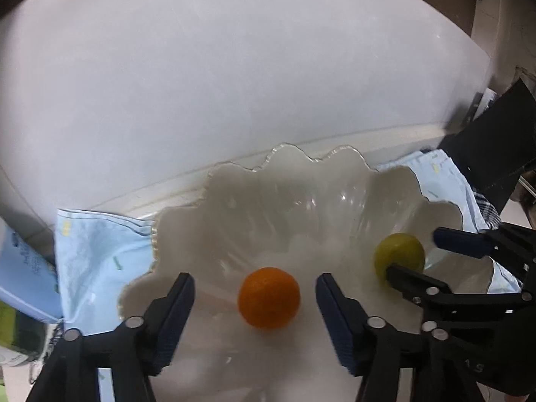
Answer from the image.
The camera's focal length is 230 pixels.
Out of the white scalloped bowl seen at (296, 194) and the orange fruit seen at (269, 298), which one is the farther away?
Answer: the white scalloped bowl
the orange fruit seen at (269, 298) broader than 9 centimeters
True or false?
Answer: false
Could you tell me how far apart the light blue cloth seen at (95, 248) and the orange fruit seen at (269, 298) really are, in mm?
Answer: 154 millimeters
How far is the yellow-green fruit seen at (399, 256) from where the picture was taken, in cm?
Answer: 15.8 centimeters
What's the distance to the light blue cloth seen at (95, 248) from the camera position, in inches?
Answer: 6.7 inches
